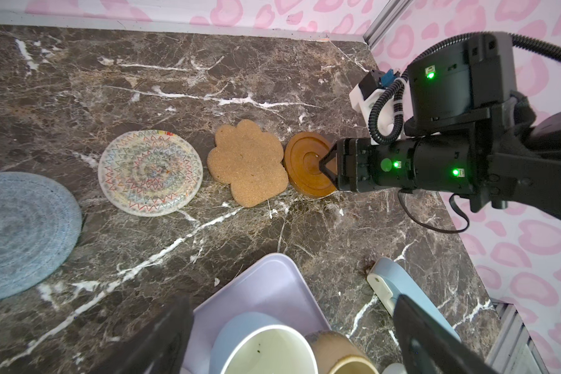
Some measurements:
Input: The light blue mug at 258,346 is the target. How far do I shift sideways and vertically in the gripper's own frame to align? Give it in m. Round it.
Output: left 0.04, down 0.18
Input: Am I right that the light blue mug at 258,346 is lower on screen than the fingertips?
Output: yes
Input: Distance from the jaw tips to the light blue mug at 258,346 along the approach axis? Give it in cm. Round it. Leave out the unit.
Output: 8
